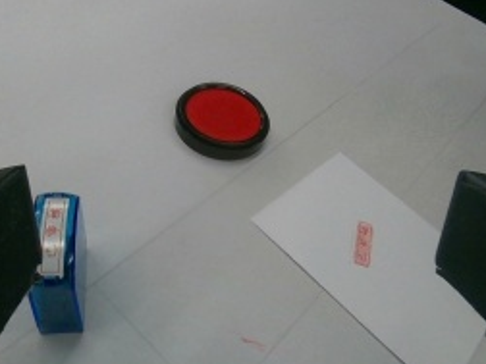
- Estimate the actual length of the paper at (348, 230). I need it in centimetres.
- Roughly 14.7 cm.
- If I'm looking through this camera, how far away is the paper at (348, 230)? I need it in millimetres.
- Roughly 279 mm.
